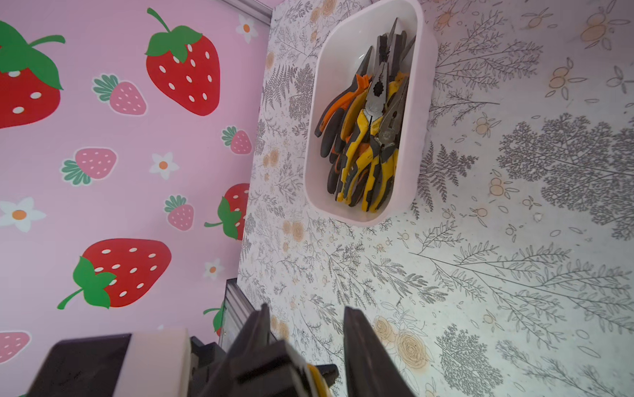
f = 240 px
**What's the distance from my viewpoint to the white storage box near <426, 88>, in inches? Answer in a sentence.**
Along the camera's viewing axis, the white storage box near <426, 88> is 11.0 in out.

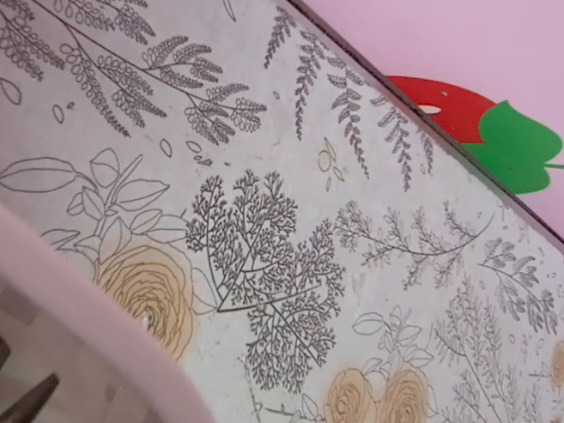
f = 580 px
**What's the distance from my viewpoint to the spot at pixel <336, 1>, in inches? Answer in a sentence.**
Along the camera's viewing axis, the spot at pixel <336, 1> is 8.3 in out.

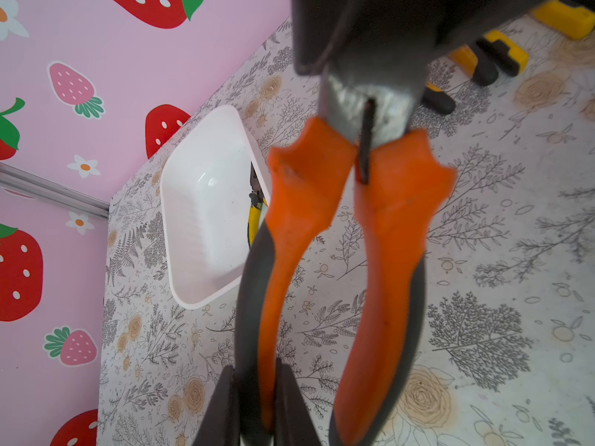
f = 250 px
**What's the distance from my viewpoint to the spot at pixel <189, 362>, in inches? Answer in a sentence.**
Along the camera's viewing axis, the spot at pixel <189, 362> is 12.3 in out.

